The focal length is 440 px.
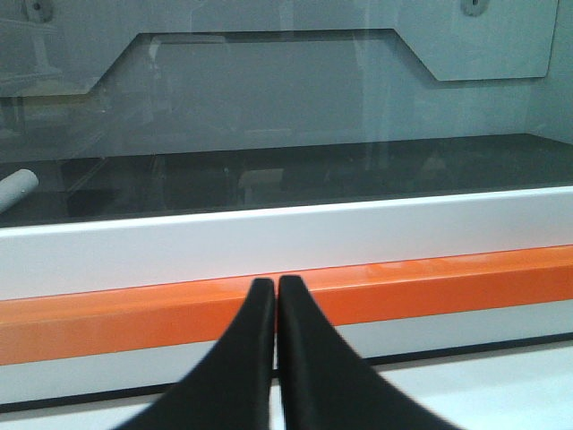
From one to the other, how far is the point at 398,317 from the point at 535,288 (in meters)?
0.08

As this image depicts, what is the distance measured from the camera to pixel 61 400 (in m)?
0.25

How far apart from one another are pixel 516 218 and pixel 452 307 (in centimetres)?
6.6

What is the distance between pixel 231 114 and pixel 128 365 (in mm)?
725

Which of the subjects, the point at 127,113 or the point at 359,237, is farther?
the point at 127,113

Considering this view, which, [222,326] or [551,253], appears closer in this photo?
[222,326]

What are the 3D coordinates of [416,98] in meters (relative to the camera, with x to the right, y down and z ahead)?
(0.300, -0.208, 0.939)

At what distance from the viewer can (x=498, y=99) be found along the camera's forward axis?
98.8 centimetres

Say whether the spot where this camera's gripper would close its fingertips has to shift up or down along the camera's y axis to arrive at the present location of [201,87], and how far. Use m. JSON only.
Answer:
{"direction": "up", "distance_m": 0.251}

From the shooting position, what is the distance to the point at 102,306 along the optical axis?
217mm

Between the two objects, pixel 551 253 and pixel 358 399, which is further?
pixel 551 253

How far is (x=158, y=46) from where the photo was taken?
2.805 feet

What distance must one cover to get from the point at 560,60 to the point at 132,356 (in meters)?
1.08

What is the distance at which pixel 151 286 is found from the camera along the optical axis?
0.23 meters

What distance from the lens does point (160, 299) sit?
8.70 inches

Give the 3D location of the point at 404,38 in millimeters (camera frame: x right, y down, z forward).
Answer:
(265, -327, 910)

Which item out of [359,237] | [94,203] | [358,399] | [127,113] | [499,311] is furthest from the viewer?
[127,113]

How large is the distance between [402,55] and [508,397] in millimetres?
801

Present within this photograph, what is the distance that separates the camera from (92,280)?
0.23m

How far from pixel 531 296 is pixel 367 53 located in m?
0.76

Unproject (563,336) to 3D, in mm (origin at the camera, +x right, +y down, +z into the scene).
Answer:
(189, 92, 289)

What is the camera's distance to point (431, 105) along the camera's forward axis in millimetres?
949

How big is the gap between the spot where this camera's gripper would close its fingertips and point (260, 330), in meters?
0.03

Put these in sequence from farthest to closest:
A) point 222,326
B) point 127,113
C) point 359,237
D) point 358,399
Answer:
point 127,113
point 359,237
point 222,326
point 358,399

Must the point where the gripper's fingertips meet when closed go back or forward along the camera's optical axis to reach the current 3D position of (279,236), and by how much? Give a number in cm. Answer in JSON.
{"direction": "forward", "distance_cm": 11.4}

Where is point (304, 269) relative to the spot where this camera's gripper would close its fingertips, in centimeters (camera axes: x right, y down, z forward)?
(1.6, 1.0, 12.3)

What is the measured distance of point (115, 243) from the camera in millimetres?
223
